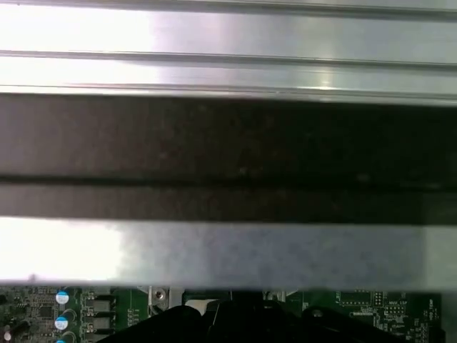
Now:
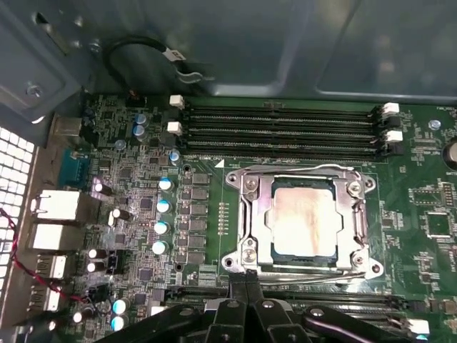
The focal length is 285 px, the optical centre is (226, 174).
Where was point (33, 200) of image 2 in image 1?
out of view
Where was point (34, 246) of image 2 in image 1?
out of view
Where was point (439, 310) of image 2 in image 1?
out of view
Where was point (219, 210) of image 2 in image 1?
[128, 315]
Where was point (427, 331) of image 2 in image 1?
out of view
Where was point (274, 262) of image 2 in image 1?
out of view
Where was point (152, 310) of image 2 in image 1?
out of view
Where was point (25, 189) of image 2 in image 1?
out of view
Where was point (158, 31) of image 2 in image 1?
out of view
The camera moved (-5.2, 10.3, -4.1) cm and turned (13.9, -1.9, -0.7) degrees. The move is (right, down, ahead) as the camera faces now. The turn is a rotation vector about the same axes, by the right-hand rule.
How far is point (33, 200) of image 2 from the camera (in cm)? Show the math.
Match in image 1: out of view, so can't triangulate
Depth ≈ 16.2 cm
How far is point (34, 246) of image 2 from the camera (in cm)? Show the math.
Match in image 1: out of view, so can't triangulate
Depth ≈ 15.8 cm
